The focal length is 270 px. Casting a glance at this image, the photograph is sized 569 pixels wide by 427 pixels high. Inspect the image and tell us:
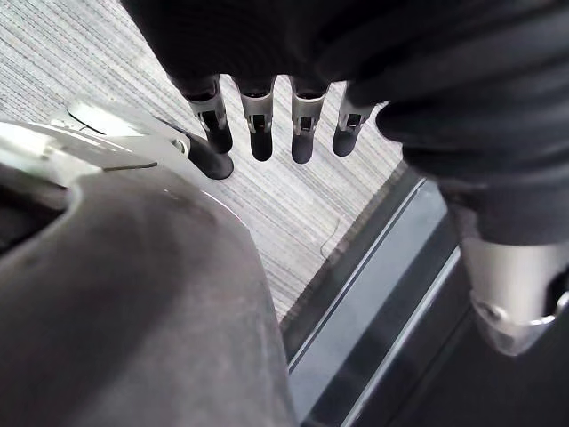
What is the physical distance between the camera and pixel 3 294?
0.213 feet

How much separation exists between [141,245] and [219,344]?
0.048 metres

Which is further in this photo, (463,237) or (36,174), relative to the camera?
(36,174)

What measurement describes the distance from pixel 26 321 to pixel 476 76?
0.109 m

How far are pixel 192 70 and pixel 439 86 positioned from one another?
71 mm

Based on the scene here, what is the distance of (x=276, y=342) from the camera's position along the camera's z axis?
4.65 inches

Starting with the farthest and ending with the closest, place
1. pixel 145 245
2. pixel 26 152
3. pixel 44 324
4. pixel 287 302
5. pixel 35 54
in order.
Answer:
pixel 287 302, pixel 35 54, pixel 26 152, pixel 145 245, pixel 44 324

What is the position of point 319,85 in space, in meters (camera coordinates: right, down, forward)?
(0.011, -0.055, 0.109)

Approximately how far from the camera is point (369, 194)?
27.28 inches

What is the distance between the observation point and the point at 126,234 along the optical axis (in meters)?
0.103

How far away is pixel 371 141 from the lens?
671 mm

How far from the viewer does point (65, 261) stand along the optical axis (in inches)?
3.20

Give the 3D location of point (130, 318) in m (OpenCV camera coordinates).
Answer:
(-0.045, 0.027, 0.075)

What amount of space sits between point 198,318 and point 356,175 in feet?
2.074

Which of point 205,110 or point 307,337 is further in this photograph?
point 307,337

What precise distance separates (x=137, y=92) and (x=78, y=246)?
20.86 inches

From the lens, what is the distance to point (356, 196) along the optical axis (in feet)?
2.241

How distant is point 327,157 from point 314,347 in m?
0.416

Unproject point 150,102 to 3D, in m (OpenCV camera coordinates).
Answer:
(-0.268, -0.224, 0.512)

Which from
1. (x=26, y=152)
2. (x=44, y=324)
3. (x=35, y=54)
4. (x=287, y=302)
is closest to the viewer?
(x=44, y=324)

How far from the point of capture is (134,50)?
19.33 inches

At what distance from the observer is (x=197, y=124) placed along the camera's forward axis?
0.545 meters

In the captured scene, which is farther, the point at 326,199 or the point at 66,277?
the point at 326,199
